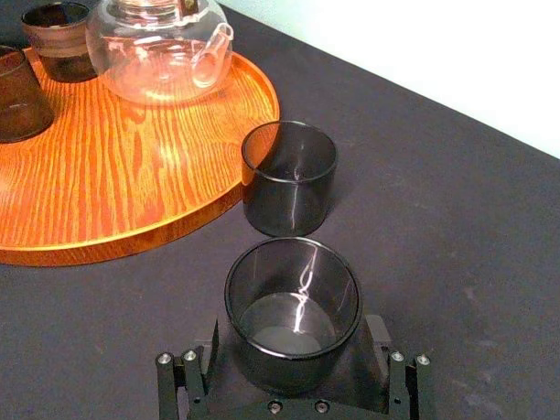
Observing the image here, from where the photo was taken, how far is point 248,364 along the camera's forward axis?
0.572ft

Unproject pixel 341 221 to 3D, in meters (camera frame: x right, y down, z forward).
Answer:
(0.047, 0.009, 0.275)

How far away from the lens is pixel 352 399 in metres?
0.190

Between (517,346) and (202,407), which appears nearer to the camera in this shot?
(202,407)

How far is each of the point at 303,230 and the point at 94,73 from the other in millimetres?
304

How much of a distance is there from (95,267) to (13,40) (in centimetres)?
40.2

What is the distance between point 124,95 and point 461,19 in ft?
1.093

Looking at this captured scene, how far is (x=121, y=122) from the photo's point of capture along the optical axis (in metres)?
0.346

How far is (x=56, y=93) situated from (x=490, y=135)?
44.6cm

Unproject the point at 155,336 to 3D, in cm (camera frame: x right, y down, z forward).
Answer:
(-7.3, 7.4, 20.9)

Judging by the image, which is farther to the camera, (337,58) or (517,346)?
(337,58)

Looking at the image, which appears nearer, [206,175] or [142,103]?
[206,175]

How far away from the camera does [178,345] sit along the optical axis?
20.6 centimetres

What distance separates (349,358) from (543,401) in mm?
106

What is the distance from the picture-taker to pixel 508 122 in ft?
1.195

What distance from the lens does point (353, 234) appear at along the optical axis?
26.7cm

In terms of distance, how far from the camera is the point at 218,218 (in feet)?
0.896

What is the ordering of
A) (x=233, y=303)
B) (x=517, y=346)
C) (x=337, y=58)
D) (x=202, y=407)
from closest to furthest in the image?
(x=202, y=407) < (x=233, y=303) < (x=517, y=346) < (x=337, y=58)

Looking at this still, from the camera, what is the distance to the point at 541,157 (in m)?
0.336

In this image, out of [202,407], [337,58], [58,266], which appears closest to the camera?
[202,407]

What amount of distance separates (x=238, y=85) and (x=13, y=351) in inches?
12.29

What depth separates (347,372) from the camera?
19.9cm

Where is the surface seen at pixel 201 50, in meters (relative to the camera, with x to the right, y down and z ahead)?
(-0.071, -0.144, 0.328)
